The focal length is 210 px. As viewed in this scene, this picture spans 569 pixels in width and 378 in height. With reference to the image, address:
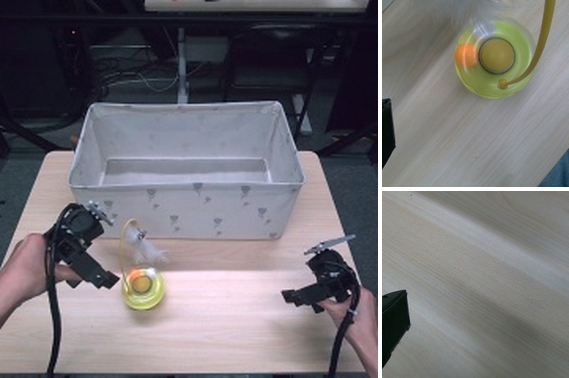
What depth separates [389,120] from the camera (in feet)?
0.29

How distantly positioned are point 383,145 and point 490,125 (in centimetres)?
19.0

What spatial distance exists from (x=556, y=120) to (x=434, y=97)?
0.16 m

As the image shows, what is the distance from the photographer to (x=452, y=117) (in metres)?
0.26

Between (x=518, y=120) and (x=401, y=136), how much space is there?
0.15 meters

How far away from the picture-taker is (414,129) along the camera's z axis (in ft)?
0.84

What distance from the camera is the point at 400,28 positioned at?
25.9 centimetres

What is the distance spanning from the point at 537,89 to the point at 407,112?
168 millimetres

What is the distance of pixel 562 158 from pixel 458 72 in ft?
0.68

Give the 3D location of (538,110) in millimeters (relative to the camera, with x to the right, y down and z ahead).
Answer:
(82, 22, 270)

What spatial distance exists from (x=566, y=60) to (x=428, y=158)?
0.22m

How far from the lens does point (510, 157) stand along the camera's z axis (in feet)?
0.87

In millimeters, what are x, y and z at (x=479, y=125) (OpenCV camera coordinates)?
(5, 41, 264)

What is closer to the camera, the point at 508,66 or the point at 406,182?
the point at 508,66

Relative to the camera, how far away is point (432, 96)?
0.26m

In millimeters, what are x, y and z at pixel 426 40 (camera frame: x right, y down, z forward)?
(-62, -67, 261)

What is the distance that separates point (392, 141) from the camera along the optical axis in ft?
0.30

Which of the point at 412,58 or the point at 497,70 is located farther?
the point at 412,58

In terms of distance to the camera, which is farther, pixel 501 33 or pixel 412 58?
pixel 412 58

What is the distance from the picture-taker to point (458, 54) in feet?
0.70

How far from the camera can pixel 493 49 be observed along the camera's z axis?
0.21 metres
